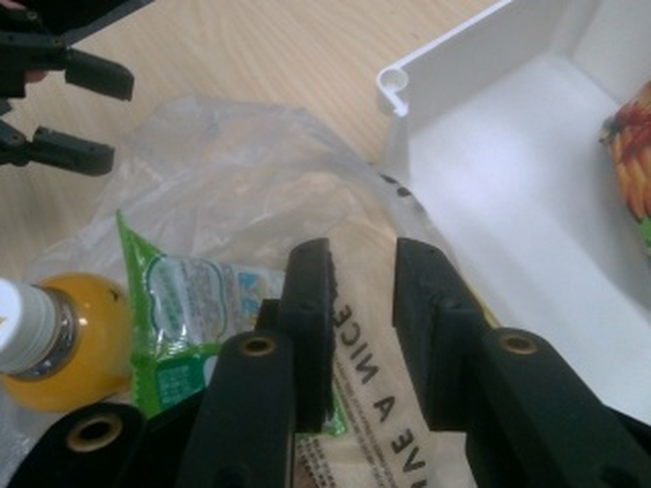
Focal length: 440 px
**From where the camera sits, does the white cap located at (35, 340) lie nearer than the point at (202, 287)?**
Yes

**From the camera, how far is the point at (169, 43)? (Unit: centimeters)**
40.3 cm, roughly.

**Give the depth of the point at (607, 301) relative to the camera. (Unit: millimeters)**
The point at (607, 301) sits about 287 mm away.

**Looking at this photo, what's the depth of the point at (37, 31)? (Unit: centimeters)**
Depth: 26.7 cm.

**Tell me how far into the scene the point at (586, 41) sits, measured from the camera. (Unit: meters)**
The camera is 0.335 m from the point at (586, 41).

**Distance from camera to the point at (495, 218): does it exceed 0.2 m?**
Yes

